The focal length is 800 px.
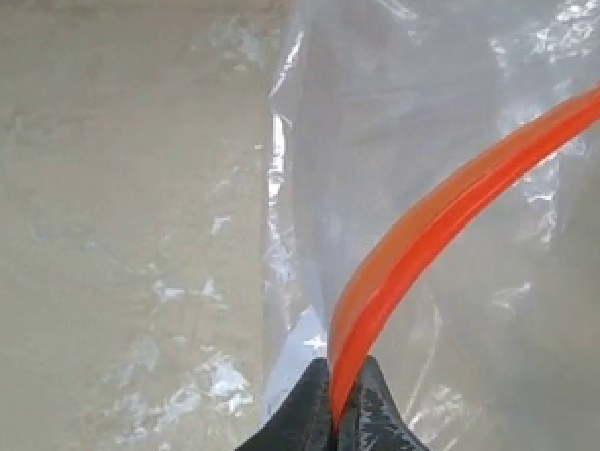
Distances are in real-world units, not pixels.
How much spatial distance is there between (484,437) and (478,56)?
222 millimetres

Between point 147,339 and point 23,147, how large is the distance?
0.144m

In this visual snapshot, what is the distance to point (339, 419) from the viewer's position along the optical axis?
111 mm

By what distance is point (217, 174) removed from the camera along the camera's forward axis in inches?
18.77

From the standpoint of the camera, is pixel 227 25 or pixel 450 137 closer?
pixel 450 137

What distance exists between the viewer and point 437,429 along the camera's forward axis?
0.415 meters

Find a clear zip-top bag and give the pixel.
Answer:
(541,274)

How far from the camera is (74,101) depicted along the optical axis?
504mm

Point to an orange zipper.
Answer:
[503, 152]

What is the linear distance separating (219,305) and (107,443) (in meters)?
0.096

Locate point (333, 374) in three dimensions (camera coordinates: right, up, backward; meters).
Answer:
(0.006, -0.024, -0.126)

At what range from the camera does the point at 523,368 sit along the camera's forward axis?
41.7 cm

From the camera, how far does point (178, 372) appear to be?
1.472 ft

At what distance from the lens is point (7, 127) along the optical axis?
506 mm

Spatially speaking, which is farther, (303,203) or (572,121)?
(303,203)

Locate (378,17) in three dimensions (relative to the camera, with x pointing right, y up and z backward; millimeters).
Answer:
(49, 127, -485)

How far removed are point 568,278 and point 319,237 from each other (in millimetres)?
141

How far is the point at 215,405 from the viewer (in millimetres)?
441

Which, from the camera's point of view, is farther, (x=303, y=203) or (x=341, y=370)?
(x=303, y=203)
